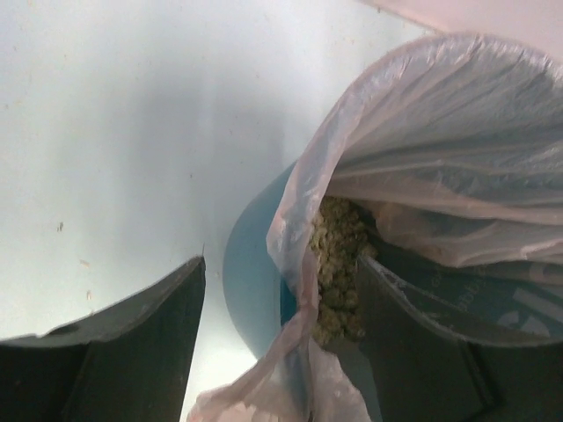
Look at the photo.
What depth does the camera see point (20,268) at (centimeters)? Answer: 30.8 centimeters
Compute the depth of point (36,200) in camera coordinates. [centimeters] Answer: 31.7 centimeters
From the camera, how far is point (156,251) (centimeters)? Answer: 35.3 centimeters
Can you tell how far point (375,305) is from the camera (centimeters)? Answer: 11.7 centimeters
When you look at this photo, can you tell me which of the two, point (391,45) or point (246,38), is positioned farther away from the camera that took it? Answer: point (391,45)
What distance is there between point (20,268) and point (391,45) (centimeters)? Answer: 53.0 centimeters
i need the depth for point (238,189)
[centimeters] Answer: 39.2 centimeters
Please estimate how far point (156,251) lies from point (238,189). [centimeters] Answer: 11.2 centimeters
